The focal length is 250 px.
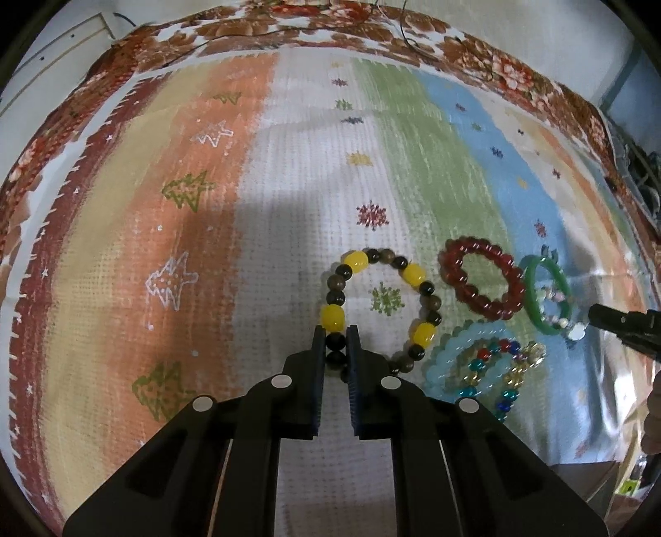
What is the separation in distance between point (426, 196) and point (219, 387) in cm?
19.5

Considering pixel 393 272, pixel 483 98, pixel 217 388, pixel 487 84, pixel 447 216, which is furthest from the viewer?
pixel 487 84

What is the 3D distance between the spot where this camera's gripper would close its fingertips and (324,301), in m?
0.022

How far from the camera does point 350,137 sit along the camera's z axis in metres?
0.207

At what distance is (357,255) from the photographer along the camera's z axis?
15.3 cm

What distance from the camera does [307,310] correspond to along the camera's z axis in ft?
0.452

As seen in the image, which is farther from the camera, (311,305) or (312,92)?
(312,92)

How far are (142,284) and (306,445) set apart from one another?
0.443 ft

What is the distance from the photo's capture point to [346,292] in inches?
5.73

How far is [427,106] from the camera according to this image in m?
0.267

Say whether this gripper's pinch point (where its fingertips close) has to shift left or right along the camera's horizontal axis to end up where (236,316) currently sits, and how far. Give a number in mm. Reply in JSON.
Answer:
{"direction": "left", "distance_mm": 53}

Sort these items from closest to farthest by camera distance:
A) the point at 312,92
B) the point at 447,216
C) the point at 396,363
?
1. the point at 396,363
2. the point at 447,216
3. the point at 312,92

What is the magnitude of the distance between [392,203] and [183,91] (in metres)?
0.310

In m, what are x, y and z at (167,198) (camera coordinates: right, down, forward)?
(-0.125, -0.056, 0.154)

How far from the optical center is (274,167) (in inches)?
6.99

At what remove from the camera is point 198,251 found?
14.1 cm

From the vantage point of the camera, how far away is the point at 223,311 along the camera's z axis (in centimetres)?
12.9

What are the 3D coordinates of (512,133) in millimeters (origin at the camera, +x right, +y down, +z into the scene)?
(293, -230, 297)

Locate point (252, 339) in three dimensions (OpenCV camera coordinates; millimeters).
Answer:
(-43, 35, 126)

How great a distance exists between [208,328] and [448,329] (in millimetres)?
142

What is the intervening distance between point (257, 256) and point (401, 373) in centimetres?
10.7

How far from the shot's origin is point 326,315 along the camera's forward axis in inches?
5.23

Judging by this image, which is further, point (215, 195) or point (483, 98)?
point (483, 98)

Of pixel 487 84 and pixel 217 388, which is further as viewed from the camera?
pixel 487 84

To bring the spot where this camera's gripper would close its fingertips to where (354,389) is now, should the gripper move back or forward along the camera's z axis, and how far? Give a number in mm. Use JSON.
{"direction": "back", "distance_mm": 54}

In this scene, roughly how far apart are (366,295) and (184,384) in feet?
0.378

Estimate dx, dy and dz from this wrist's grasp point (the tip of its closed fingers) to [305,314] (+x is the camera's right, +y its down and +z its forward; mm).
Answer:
(-16, -12, 6)
